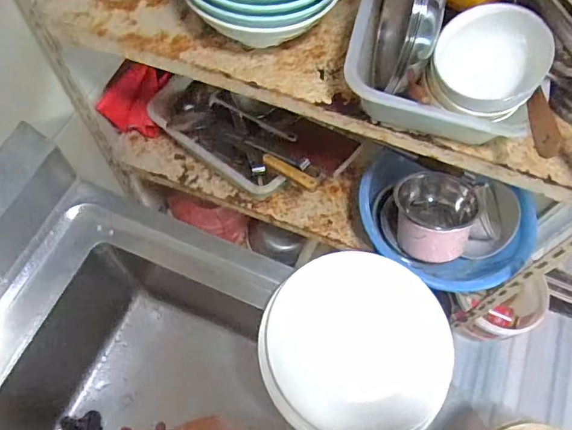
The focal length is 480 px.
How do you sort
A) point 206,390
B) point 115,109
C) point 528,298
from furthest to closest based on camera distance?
point 528,298 → point 115,109 → point 206,390

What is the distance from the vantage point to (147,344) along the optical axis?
891 millimetres

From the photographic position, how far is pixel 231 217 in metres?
1.381

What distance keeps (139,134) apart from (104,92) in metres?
0.116

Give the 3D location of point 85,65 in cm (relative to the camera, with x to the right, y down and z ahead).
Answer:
(-41.4, -30.9, 98.6)

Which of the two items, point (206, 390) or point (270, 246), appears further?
point (270, 246)

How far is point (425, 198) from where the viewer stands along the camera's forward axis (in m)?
0.895

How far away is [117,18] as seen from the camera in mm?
719

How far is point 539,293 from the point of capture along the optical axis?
1.297m

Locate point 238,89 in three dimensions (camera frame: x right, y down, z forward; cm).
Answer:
(-6.8, -17.9, 68.1)

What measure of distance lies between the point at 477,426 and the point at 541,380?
25.8 centimetres

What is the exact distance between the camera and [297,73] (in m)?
0.682

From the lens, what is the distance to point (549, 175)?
0.617 meters

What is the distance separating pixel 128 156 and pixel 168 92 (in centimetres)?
16.9

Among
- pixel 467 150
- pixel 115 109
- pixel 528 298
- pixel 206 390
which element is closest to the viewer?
pixel 467 150

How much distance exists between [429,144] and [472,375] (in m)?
0.976

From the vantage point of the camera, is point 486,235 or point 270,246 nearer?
point 486,235

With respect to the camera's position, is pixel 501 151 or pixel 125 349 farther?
pixel 125 349

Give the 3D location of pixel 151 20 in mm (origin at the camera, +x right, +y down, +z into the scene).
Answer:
(-203, -292, 715)

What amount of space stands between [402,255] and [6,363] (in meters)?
0.672

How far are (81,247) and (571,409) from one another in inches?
53.51

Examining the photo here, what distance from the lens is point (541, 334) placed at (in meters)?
1.419

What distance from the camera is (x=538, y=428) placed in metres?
1.064
